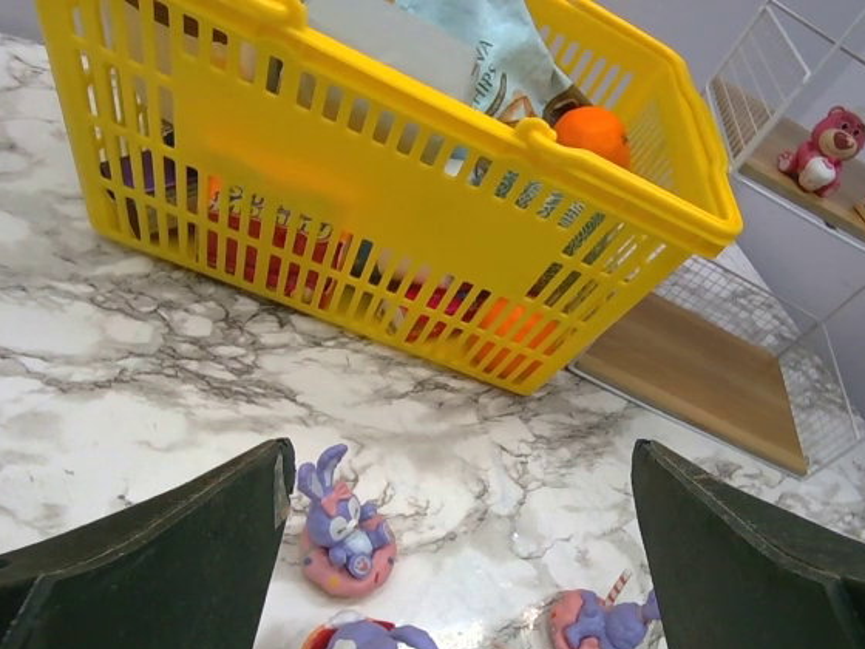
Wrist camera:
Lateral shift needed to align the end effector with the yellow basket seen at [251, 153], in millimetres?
From here, 141 mm left.

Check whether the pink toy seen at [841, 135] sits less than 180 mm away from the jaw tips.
no

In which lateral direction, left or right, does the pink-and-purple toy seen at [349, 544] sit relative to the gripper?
The pink-and-purple toy seen at [349, 544]? left.

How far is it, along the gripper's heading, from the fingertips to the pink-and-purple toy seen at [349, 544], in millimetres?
Something like 79 mm.

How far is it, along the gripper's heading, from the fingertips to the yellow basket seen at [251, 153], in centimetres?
About 27.0 cm.

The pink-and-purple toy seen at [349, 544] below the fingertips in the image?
Yes.

